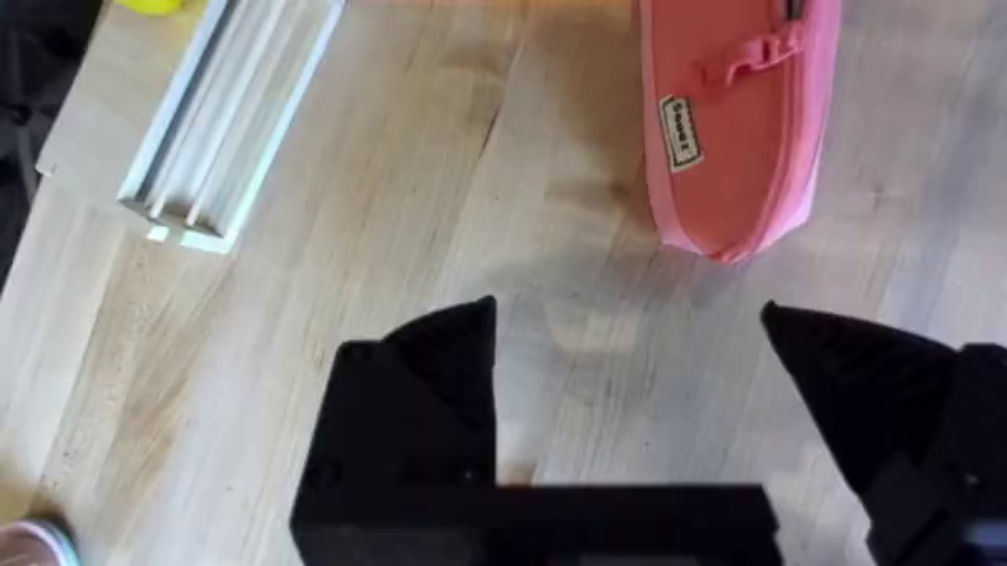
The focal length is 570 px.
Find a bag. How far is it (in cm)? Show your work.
Pixel: (732, 128)
Opposite edges: (644, 132), (823, 132)
Apparent size = 823 − 644 = 179 px
Real size ≈ 8.1 cm
Depth = focal length × real size / apparent size = 570 × 8.1 / 179 = 25.8 cm
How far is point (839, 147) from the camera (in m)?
0.301
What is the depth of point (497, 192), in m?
0.340
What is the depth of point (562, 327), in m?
0.322
